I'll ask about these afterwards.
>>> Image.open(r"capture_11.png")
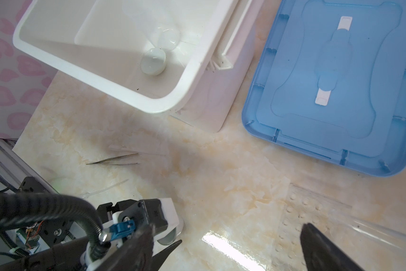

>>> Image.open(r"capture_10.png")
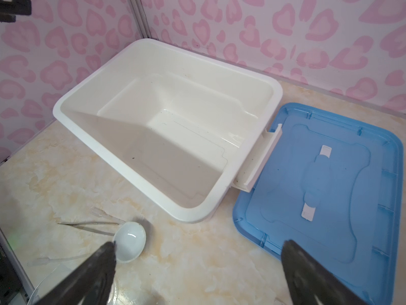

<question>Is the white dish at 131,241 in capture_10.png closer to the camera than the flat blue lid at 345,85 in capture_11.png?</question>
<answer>no</answer>
